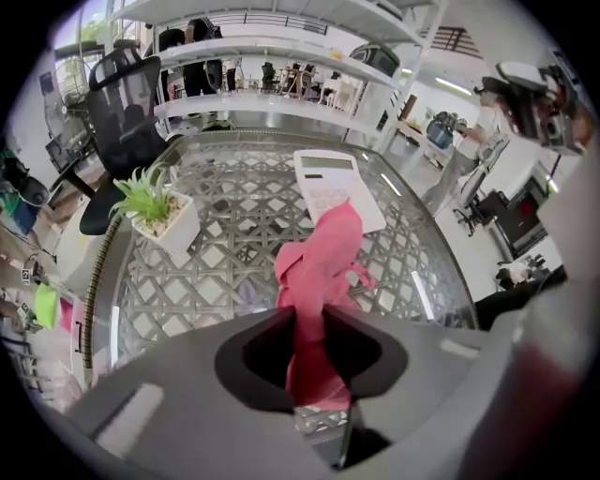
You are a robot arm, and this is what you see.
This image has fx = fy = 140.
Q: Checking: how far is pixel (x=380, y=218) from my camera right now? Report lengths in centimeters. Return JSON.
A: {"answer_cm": 20.0}
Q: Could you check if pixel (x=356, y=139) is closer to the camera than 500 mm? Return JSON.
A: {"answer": false}
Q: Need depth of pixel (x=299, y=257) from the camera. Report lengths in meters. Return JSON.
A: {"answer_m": 0.114}
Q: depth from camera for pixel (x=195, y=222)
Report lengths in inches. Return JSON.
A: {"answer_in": 5.1}
